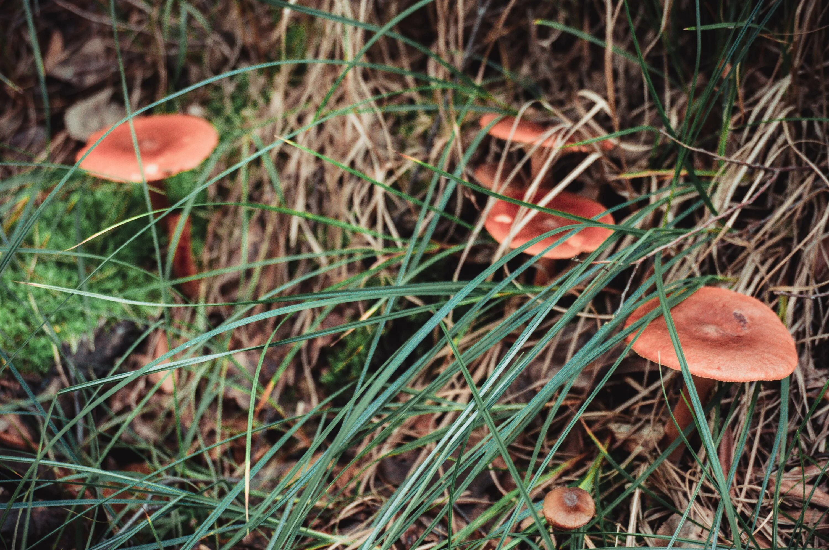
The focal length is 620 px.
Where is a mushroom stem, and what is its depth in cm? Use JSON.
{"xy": [181, 247], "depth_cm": 29.3}
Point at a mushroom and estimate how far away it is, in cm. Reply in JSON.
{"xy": [156, 165], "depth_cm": 27.0}
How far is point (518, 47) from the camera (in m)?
0.293
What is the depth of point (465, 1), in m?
0.291
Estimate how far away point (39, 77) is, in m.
0.352
